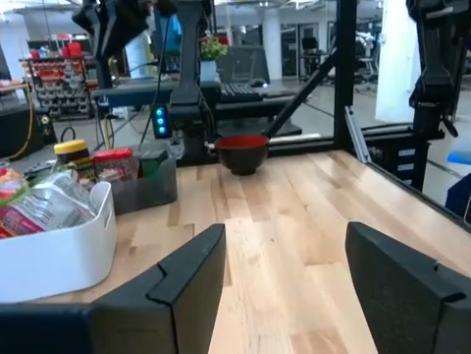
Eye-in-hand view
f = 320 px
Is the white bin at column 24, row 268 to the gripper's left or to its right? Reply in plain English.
Horizontally, the white bin is offset from the gripper to the left.
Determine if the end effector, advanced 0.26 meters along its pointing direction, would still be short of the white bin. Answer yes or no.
no
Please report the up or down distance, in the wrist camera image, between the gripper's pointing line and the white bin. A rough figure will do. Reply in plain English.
In end-effector coordinates, the vertical delta from the gripper's pointing axis to the white bin is 0.14 meters down.
